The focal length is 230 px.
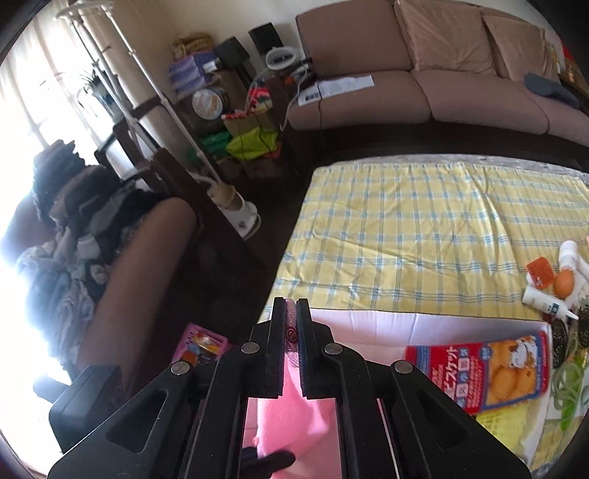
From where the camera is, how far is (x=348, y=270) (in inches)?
12.18

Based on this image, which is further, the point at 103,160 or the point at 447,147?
the point at 103,160

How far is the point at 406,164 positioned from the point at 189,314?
0.793 m

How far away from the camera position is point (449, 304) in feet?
0.719

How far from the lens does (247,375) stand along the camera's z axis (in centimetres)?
7.0

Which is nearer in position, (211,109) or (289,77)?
(289,77)

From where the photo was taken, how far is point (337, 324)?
8.80 inches

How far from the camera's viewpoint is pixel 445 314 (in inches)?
8.46

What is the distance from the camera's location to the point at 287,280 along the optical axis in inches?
13.25

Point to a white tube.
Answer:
(544, 301)

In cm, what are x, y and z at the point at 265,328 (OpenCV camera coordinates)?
(-1.0, 3.7, 9.6)

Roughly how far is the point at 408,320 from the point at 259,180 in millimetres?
1310

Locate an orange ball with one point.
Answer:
(565, 282)

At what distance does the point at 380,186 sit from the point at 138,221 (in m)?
0.722

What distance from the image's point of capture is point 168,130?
117.3 centimetres

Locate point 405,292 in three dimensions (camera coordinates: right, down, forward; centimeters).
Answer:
(14.7, 6.1, 25.4)

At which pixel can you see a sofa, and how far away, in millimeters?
[423,85], 673 millimeters

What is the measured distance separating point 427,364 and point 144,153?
3.584 ft

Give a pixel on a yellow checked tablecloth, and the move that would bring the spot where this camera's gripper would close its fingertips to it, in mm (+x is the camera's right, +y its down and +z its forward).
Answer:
(423, 228), offset (200, -60, 168)

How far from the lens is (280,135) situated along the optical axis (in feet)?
3.572

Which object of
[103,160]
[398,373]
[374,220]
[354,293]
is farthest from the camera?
[103,160]
